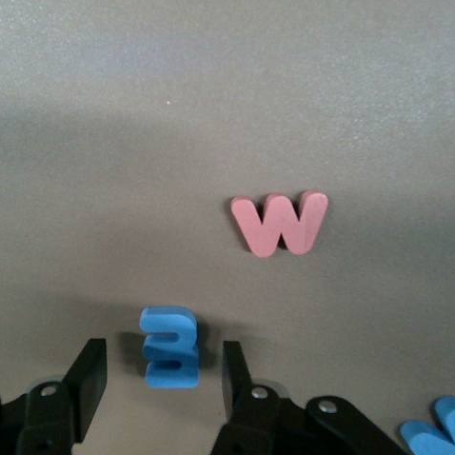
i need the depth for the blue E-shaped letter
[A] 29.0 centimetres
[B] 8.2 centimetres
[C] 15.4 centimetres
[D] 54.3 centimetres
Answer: C
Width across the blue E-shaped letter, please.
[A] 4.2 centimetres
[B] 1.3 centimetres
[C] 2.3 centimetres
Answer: C
